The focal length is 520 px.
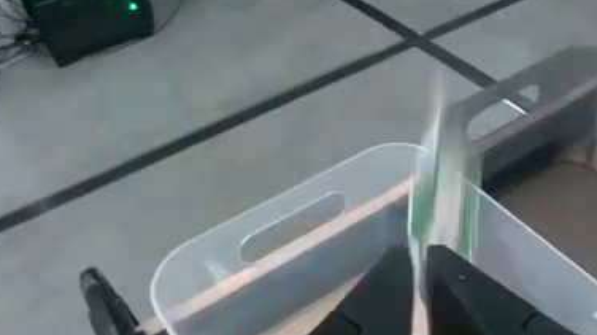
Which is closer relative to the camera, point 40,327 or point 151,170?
point 40,327

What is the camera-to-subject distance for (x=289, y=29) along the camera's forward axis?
2238mm

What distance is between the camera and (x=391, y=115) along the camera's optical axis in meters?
1.674

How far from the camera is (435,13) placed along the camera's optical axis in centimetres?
218.0

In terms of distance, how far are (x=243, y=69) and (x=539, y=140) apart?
5.921ft

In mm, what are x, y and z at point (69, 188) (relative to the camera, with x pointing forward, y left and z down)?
(1700, 699, 65)

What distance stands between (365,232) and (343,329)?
211mm

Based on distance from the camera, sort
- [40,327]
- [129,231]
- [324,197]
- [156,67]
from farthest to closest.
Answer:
[156,67] → [129,231] → [40,327] → [324,197]

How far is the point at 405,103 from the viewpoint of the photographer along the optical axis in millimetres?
1709

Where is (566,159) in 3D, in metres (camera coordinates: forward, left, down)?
(0.328, -0.182, -0.006)

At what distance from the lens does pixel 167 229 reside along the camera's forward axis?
148.1cm

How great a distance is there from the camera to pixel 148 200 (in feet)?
5.212

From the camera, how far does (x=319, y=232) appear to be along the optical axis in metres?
0.261

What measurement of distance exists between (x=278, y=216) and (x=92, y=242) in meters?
1.396

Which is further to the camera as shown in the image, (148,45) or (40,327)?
(148,45)

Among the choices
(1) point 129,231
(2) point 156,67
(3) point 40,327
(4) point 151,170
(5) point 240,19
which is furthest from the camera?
(5) point 240,19

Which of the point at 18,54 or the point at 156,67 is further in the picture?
the point at 18,54

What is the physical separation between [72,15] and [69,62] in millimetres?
223

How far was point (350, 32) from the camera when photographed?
2.135 meters

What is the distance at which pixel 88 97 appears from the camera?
2.094 m

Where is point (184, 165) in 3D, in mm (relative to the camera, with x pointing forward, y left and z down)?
(1669, 345, -4)

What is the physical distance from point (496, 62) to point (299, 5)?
3.217 feet

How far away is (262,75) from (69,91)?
2.535 ft
